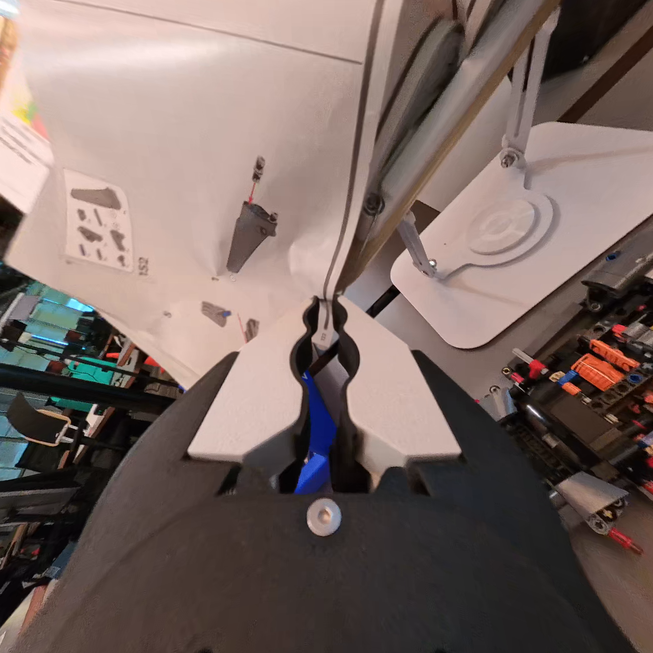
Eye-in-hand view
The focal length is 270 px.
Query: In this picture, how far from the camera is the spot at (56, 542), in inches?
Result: I'd say 109.7 inches.
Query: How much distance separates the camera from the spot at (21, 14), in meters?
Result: It's roughly 0.133 meters from the lens.
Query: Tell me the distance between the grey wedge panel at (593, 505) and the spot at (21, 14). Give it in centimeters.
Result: Roughly 36.8 centimeters in a straight line.
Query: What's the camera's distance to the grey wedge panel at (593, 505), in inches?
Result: 5.3 inches or so.
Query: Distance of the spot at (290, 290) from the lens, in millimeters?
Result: That's 150 millimeters.
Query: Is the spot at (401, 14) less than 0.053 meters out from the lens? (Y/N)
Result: N
